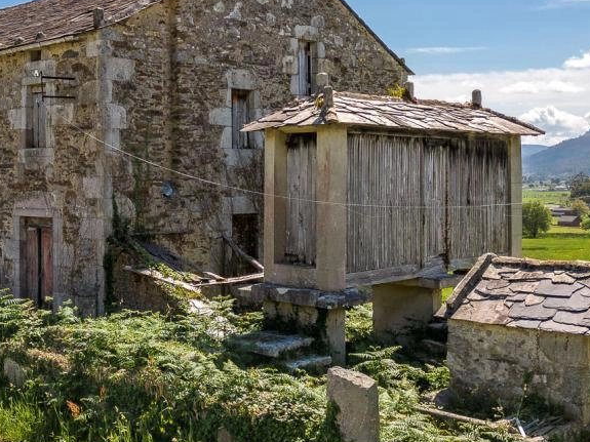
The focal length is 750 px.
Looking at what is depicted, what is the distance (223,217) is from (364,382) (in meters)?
8.21

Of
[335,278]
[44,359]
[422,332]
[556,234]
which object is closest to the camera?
[44,359]

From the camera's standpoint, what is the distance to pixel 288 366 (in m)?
8.96

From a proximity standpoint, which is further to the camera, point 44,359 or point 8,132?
point 8,132

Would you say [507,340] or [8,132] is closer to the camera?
[507,340]

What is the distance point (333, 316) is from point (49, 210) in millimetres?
5806

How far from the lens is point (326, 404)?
6.39 metres

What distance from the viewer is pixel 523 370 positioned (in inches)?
327

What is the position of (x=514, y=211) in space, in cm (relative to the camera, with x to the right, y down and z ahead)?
(364, -17, 1303)

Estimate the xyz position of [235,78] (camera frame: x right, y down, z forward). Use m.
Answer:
(-1.12, -2.70, 14.11)

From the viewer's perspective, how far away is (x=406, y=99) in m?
12.0

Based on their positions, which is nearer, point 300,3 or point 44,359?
point 44,359

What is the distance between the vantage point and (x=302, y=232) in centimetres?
1040

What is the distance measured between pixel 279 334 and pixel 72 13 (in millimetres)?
8026

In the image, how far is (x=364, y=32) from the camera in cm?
1669

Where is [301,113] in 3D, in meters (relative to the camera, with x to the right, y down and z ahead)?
(0.08, -1.45, 10.16)

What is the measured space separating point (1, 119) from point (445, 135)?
8.17m

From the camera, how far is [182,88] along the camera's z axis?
1318cm

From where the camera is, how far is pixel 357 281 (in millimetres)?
10366

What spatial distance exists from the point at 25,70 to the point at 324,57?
6083mm

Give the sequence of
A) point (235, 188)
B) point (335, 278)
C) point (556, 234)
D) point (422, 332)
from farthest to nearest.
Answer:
point (556, 234) > point (235, 188) > point (422, 332) > point (335, 278)

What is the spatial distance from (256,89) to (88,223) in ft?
14.1

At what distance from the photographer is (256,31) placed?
14370 mm
